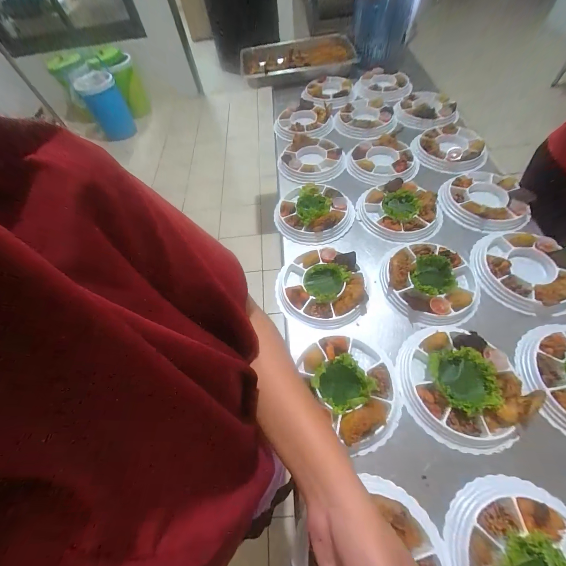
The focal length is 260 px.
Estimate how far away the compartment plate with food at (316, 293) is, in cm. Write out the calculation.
Edges: (275, 288), (367, 288)
True size ≈ 21.9 cm
Apparent size = 367 − 275 = 92 px
Distance = focal length × true size / apparent size = 260 × 21.9 / 92 = 61.9 cm
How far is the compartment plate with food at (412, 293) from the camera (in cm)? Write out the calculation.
Edges: (381, 285), (478, 285)
True size ≈ 23.0 cm
Apparent size = 478 − 381 = 97 px
Distance = focal length × true size / apparent size = 260 × 23.0 / 97 = 61.6 cm
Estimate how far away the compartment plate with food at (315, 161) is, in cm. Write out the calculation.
Edges: (277, 159), (345, 159)
True size ≈ 22.7 cm
Apparent size = 345 − 277 = 68 px
Distance = focal length × true size / apparent size = 260 × 22.7 / 68 = 86.8 cm
